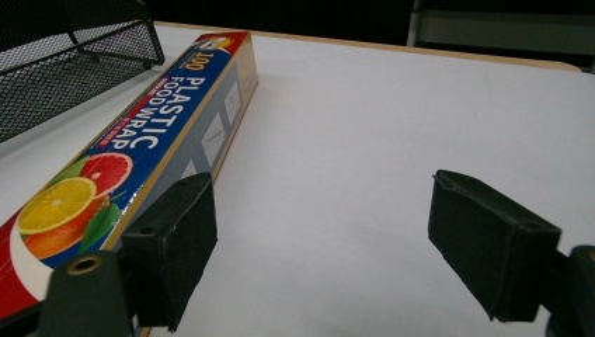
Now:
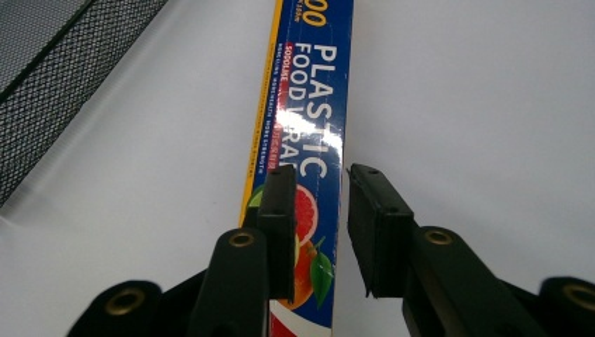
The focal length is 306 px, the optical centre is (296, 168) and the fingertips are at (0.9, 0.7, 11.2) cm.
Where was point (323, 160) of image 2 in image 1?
[157, 137]
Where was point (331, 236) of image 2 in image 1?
[133, 190]
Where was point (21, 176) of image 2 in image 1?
out of view
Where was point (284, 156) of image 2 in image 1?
[120, 136]
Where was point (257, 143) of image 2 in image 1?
[103, 131]
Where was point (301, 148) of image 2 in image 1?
[140, 130]
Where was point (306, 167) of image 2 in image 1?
[138, 142]
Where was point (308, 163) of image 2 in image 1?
[141, 139]
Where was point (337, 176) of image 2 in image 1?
[167, 148]
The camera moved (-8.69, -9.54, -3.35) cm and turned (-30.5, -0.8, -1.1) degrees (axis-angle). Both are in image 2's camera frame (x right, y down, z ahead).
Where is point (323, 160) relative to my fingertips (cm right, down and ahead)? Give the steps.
In image 1: (157, 137)
Lens distortion: small
Without the rotation = (157, 137) rotated by (30.5, 0.8, 1.1) degrees = (133, -59)
Parallax in y = -59 - 160 = -219 px
Pixels from centre = -59 - 168 = -227 px
Depth = (focal length * move down - pixels from centre * move ahead) / parallax = (306 * (-9.54) - (-227) * (-3.35)) / (-219) = (-2919.24 - 760.45) / (-219) = -3679.69 / (-219) = 16.8 cm
Right of the camera = (x - centre x) * depth / focal length = (323 - 296) * 16.8 / 306 = 1.5 cm
Down from the camera = (y - centre y) * depth / focal length = (160 - 168) * 16.8 / 306 = -0.4 cm
From the fingertips = (right, down, depth) - fingertips = (1.5, -0.4, 16.8) - (0.9, 0.7, 11.2) = (0.6, -1.1, 5.6) cm
If I closed now, would that point be between the fingertips? no
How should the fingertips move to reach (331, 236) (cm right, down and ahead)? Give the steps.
In image 1: (133, 190)
Lens distortion: small
Without the rotation = (133, 190) rotated by (30.5, 0.8, 1.1) degrees = (121, 13)
Parallax in y = 13 - 236 = -223 px
Pixels from centre = 13 - 168 = -155 px
Depth = (focal length * move down - pixels from centre * move ahead) / parallax = (306 * (-9.54) - (-155) * (-3.35)) / (-223) = (-2919.24 - 519.25) / (-223) = -3438.49 / (-223) = 15.4 cm
Right of the camera = (x - centre x) * depth / focal length = (331 - 296) * 15.4 / 306 = 1.8 cm
Down from the camera = (y - centre y) * depth / focal length = (236 - 168) * 15.4 / 306 = 3.4 cm
From the fingertips = (right, down, depth) - fingertips = (1.8, 3.4, 15.4) - (0.9, 0.7, 11.2) = (0.9, 2.7, 4.2) cm
If I closed now, would that point be between the fingertips? no
